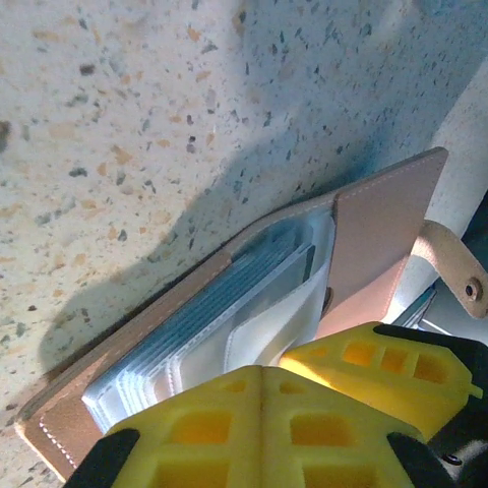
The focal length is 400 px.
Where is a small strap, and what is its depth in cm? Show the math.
Pixel: (437, 244)
Opposite edges: (443, 279), (471, 253)
Apparent span = √((471 − 443)² + (279 − 253)²) = 38 px
True span ≈ 1.8 cm
Depth = focal length × true span ÷ apparent span = 400 × 1.8 ÷ 38 = 18.9 cm
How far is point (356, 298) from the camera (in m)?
0.19
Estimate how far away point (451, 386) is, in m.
0.12
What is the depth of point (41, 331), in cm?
7.3
